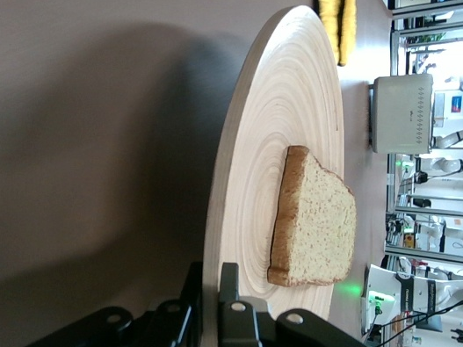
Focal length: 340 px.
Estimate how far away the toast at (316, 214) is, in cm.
29.1
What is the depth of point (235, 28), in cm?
30.1
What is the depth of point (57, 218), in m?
0.158
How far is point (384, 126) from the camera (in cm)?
106.9
